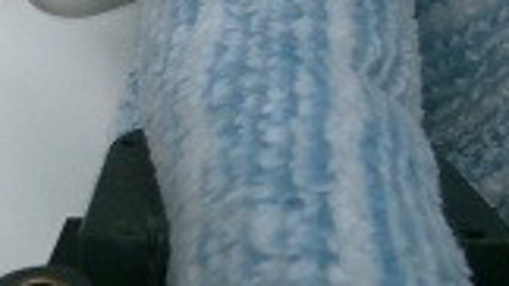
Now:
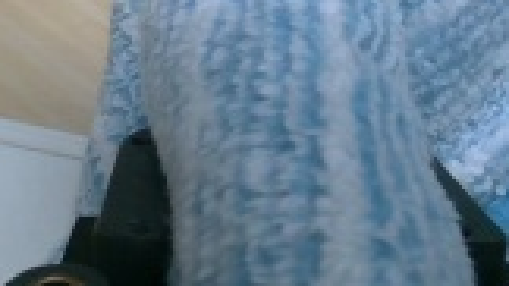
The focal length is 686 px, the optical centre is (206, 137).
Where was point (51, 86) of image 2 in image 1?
out of view
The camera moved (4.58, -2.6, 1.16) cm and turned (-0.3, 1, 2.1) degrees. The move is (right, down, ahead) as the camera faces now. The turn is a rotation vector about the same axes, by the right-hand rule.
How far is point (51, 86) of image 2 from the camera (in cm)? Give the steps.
In image 1: out of view, so can't triangulate
Estimated depth ≈ 16.2 cm
